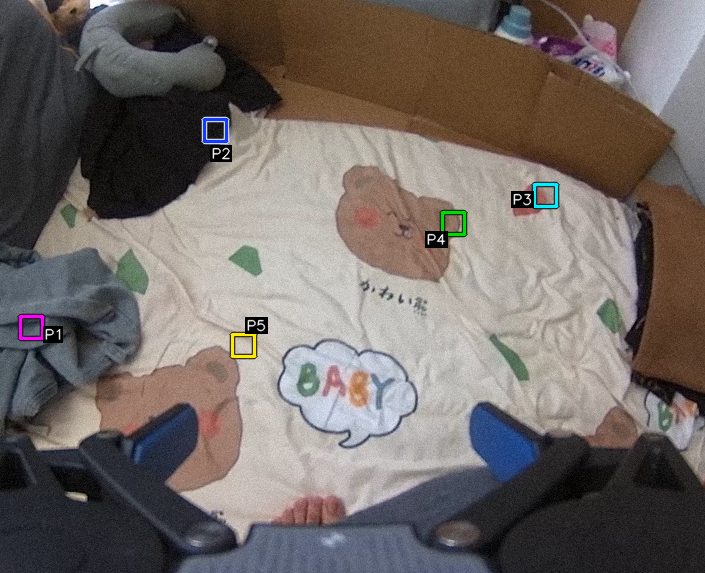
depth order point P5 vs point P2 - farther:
Point P2.
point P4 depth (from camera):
25.7 in.
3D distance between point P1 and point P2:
17.0 in.
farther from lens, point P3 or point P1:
Point P3.
